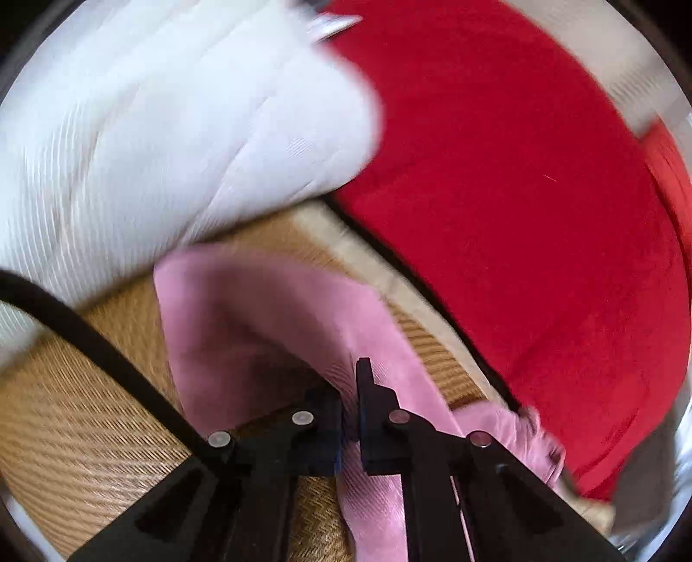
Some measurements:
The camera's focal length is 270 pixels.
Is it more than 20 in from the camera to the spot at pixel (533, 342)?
Nope
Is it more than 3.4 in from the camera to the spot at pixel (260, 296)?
Yep
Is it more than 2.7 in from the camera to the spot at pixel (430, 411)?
Yep
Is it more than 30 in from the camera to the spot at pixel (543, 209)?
Nope
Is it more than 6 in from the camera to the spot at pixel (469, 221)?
Yep
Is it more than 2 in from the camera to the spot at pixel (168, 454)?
Yep
